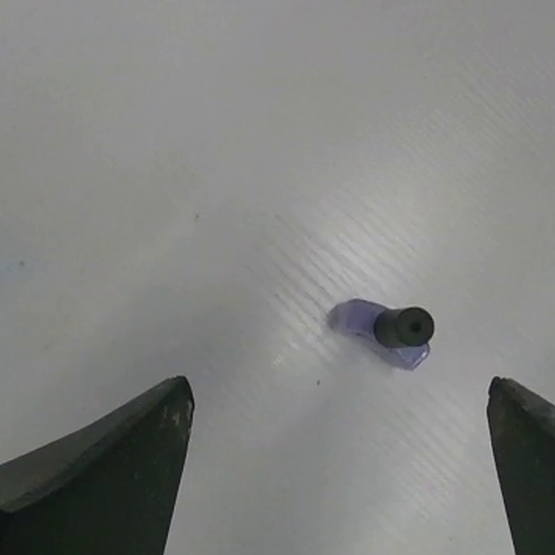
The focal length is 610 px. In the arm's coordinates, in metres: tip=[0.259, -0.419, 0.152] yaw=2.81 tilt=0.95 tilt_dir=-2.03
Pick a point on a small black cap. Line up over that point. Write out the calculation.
Small black cap: pixel (398, 327)
Going straight down, the gripper lands at: (291, 373)
Error right in the picture ≈ 0.034 m
Error up in the picture ≈ 0.018 m
Picture right, in the arm's axes = (cos(yaw), sin(yaw)) = (cos(2.81), sin(2.81)) = (-0.946, 0.326)
Picture up, in the arm's axes = (-sin(yaw), cos(yaw)) = (-0.326, -0.946)
Move = error right · picture right + error up · picture up = 0.034 · (-0.946, 0.326) + 0.018 · (-0.326, -0.946) = (-0.038, -0.006) m
Goal = tip + move = (0.259, -0.419) + (-0.038, -0.006) = (0.221, -0.425) m
Distance to move = √((-0.038)² + (-0.006)²) = 0.038 m
Lined up before the move (within 0.02 m)? 0.038 ≥ 0.02, so no
